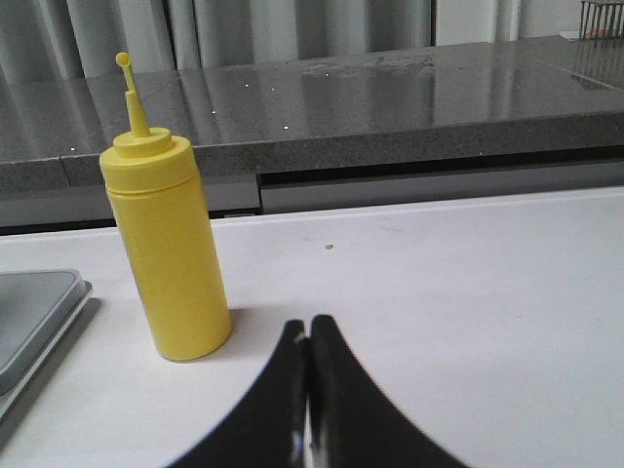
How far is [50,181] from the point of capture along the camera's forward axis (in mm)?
565

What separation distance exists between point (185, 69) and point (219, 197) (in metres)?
0.58

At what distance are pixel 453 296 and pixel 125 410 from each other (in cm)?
26.9

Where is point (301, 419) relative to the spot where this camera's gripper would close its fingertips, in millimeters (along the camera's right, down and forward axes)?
(-3, -2, -44)

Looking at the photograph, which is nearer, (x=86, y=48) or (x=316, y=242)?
(x=316, y=242)

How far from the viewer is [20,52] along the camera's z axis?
1.06 m

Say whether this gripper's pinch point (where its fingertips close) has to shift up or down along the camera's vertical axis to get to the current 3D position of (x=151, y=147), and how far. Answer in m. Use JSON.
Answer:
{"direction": "up", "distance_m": 0.080}

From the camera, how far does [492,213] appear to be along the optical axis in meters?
0.54

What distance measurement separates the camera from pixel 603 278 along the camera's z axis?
16.29 inches

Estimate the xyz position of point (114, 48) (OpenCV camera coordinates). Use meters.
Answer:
(-0.444, -0.387, 1.064)

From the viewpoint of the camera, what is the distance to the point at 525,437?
28.5 cm

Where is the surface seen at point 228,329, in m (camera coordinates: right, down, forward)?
(-0.071, 0.086, 0.387)

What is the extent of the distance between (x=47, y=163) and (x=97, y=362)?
0.941 ft

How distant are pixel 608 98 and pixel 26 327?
644 millimetres

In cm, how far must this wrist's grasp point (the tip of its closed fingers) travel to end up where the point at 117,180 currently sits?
23.3

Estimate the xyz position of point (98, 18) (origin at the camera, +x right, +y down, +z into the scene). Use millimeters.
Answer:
(-463, -439, 1030)

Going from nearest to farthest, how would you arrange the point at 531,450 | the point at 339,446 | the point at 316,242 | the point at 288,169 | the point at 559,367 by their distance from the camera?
the point at 339,446 < the point at 531,450 < the point at 559,367 < the point at 316,242 < the point at 288,169

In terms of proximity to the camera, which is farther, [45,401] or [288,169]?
[288,169]

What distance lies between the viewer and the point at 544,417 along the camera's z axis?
295mm

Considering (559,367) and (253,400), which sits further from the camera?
(559,367)

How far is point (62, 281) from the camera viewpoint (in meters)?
0.42

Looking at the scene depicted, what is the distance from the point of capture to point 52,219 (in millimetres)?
611

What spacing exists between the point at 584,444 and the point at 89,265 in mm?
475

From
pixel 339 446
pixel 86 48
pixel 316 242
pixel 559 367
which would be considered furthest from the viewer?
pixel 86 48

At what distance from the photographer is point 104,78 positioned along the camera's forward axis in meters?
1.03

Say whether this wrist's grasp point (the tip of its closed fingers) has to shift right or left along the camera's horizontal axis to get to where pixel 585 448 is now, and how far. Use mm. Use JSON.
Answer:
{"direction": "right", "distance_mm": 153}

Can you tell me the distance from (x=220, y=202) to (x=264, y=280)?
173 mm
